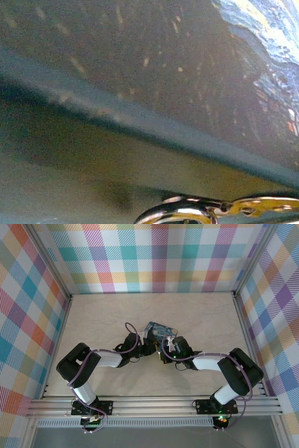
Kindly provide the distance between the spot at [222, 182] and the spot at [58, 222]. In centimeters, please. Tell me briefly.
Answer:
About 6.1 cm, straight-line.
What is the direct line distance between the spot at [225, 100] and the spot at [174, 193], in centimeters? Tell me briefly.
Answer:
Approximately 2.8 cm.
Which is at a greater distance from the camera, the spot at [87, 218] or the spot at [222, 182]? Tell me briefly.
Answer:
The spot at [87, 218], by depth.
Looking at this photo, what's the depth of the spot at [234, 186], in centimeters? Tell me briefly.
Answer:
About 6.1 cm.
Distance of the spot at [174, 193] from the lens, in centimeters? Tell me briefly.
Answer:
7.0 cm, roughly.
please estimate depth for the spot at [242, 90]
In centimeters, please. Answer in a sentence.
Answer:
It's about 6.2 cm away.
